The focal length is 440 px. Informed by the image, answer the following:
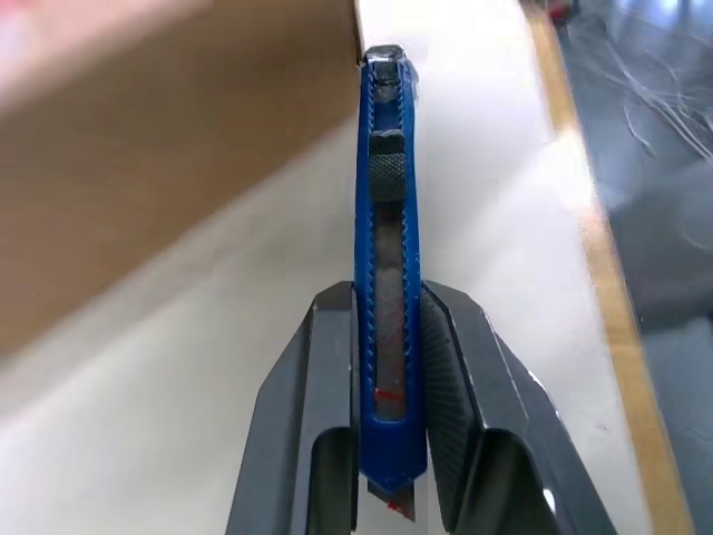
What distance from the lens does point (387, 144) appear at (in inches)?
4.12

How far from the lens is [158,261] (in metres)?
0.13

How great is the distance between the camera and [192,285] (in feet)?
0.41

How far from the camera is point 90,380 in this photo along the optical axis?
11.7cm

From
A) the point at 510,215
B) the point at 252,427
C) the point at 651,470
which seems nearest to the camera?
the point at 252,427

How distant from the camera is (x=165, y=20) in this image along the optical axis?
3.58 inches

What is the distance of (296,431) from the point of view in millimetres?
60

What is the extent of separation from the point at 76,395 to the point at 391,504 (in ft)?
0.29

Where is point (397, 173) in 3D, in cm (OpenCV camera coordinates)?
(1.0, -2.2, 10.3)

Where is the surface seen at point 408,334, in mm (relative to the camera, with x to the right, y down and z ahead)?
(10, 12, 84)

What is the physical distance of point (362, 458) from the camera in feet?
0.25

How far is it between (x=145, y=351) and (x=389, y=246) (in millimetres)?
73

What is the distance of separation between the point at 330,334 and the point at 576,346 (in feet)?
0.21

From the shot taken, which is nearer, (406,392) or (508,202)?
(406,392)

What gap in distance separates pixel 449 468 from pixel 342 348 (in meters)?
0.02

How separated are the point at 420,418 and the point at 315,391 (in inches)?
1.00

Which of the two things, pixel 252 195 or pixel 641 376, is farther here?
pixel 252 195

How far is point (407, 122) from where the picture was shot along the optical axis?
0.360ft

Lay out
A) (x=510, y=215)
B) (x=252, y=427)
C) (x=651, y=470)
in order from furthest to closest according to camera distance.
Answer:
(x=510, y=215) > (x=651, y=470) > (x=252, y=427)

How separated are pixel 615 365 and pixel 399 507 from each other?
61 millimetres

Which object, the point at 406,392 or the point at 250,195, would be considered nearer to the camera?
the point at 406,392

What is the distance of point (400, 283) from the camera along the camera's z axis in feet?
0.30

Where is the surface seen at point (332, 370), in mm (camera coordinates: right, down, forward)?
(-3, 15, 65)
